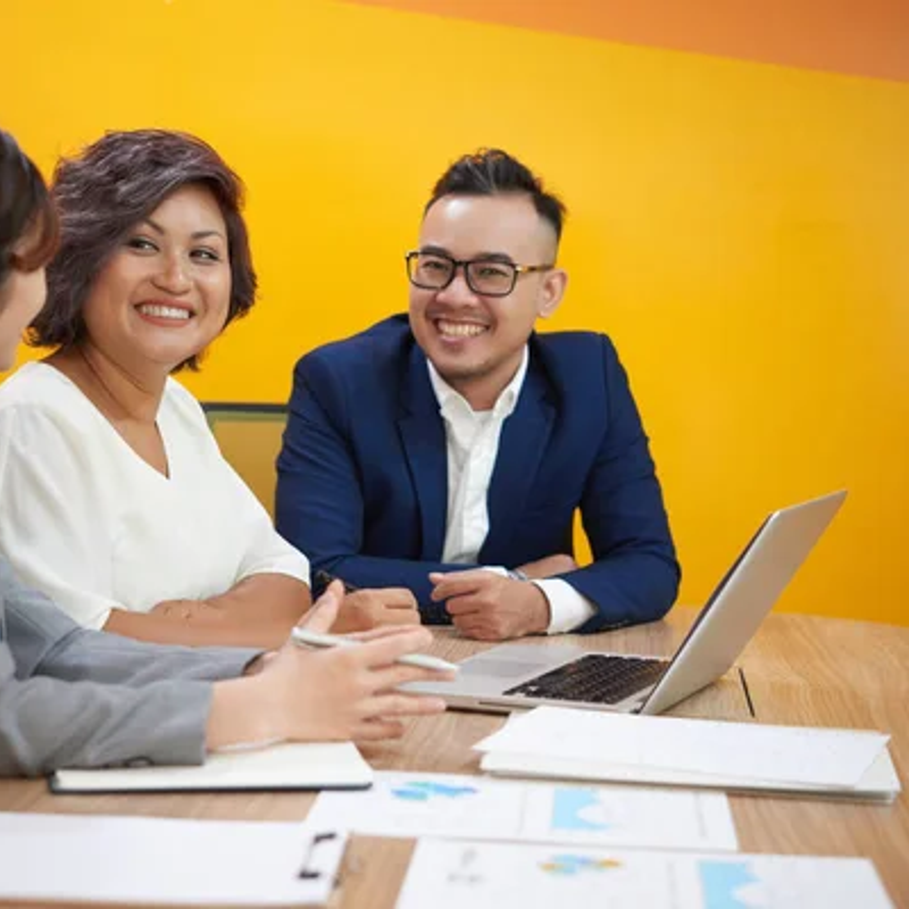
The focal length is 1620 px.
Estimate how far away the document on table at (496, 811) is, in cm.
134.1
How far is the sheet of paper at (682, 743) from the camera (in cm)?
156.2
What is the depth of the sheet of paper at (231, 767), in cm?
139.8
